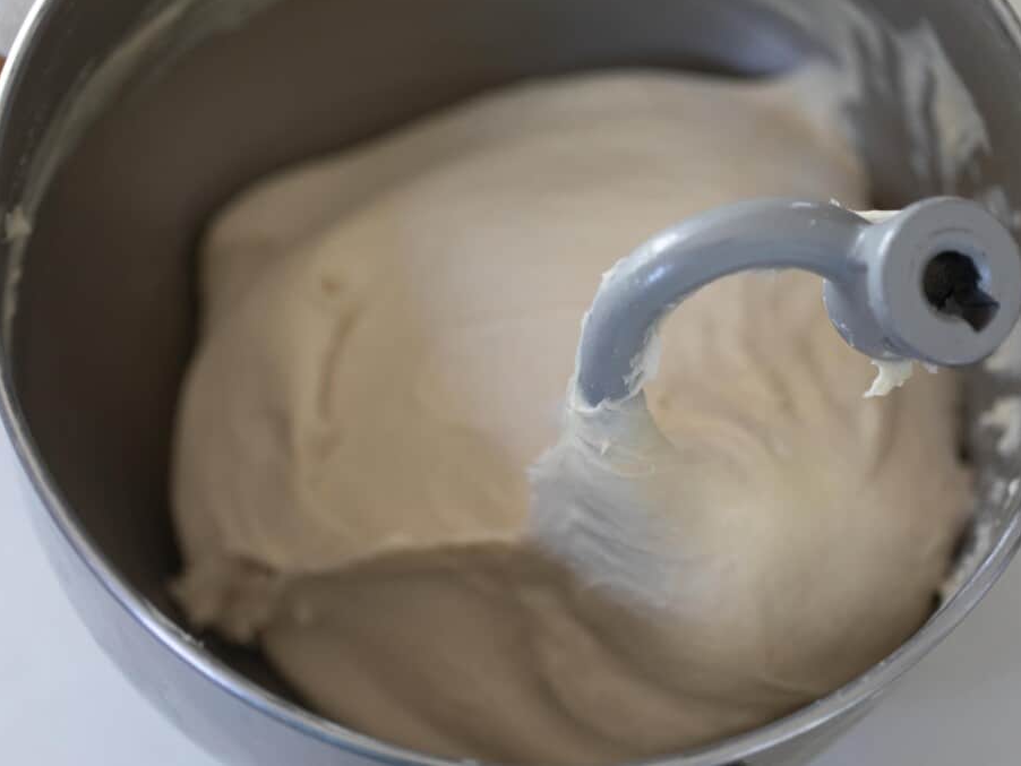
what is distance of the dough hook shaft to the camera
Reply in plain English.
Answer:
Roughly 36.4cm from the viewpoint.
